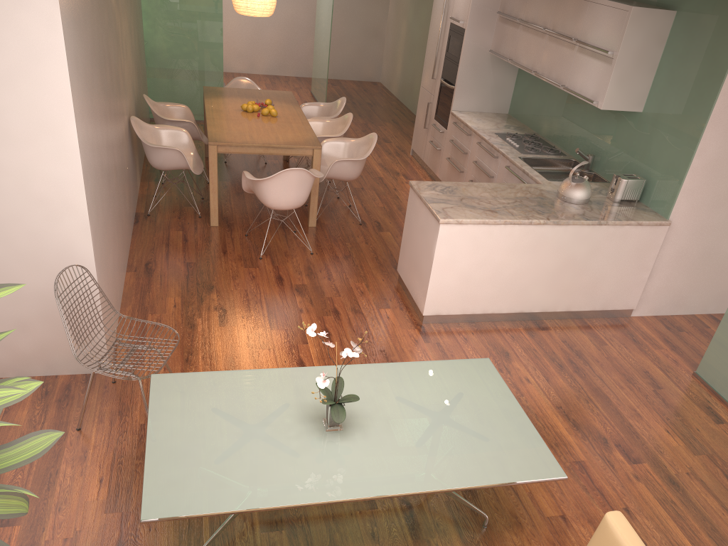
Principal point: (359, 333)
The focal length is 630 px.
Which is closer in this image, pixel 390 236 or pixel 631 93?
pixel 631 93

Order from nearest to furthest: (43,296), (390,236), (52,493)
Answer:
(52,493) < (43,296) < (390,236)

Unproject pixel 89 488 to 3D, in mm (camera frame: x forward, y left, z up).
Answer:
(3236, 1390, -798)

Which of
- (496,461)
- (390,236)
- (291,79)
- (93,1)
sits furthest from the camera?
(291,79)

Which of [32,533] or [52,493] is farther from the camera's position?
[52,493]

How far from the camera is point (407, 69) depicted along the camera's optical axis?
10779 mm

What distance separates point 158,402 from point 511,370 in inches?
101

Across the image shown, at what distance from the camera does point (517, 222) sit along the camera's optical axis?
15.0ft

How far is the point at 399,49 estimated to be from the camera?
11145 mm

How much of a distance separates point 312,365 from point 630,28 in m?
3.49

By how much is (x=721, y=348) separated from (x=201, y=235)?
4386 mm

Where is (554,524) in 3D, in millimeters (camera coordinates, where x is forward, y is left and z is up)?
(3372, -1046, -1023)

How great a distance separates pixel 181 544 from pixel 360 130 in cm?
754

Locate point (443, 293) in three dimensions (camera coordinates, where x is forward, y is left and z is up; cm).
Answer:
(480, -65, 31)

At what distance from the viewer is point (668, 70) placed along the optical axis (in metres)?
4.85

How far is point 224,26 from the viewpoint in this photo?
11188mm

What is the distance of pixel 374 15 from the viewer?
458 inches

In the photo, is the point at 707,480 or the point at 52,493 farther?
the point at 707,480

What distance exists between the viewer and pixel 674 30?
15.7ft

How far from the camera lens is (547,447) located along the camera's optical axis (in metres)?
3.04

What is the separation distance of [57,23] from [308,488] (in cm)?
242

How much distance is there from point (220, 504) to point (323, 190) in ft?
16.9

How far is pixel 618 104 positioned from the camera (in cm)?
506
